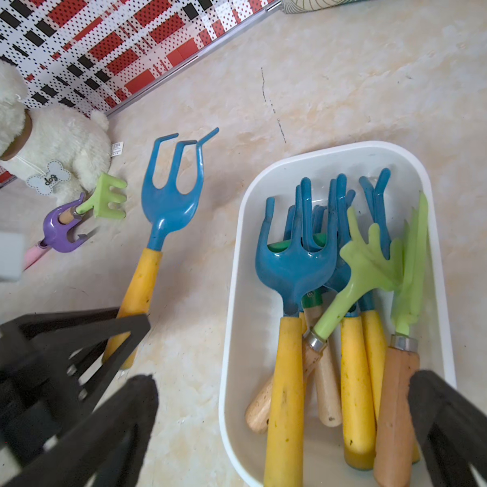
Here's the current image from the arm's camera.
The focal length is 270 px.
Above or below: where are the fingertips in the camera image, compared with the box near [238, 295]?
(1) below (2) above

1

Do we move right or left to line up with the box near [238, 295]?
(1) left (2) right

1

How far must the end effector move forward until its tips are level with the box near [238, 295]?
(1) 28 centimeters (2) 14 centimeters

2

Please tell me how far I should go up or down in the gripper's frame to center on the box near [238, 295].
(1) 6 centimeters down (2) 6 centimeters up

1

